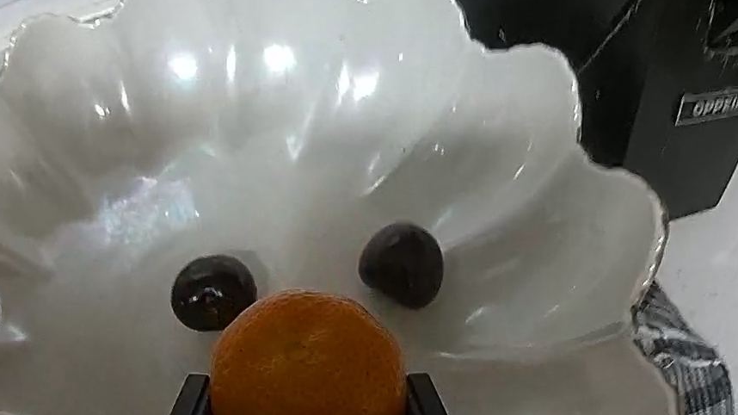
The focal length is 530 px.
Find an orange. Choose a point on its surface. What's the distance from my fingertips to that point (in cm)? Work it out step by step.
Where the fingertips would meet: at (311, 391), depth: about 12.9 cm
Orange: at (306, 380), depth: about 10.4 cm
Ahead = object depth - fingertip depth = 10.4 - 12.9 = -2.5 cm
Right of the fingertips: about -0.1 cm
Down from the fingertips: about -0.9 cm
Total distance = sqrt(ahead^2 + right^2 + down^2) = sqrt((-2.5)^2 + (-0.1)^2 + (-0.9)^2) = 2.7 cm
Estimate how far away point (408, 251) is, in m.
0.173
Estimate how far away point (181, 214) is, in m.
0.219
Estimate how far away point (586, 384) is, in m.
0.124
